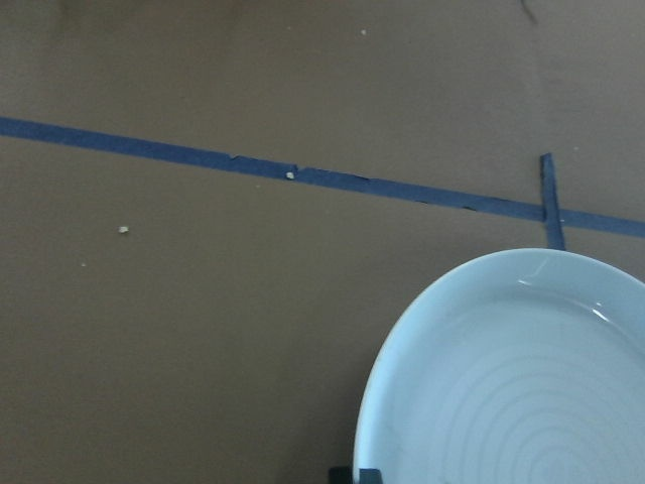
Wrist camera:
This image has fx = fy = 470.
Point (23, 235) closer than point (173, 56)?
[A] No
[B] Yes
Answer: B
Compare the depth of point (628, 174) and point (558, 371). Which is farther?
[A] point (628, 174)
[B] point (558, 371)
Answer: A
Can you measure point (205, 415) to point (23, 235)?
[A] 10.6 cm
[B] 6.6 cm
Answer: A
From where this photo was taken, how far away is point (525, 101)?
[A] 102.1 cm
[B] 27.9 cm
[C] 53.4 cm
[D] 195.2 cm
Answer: B
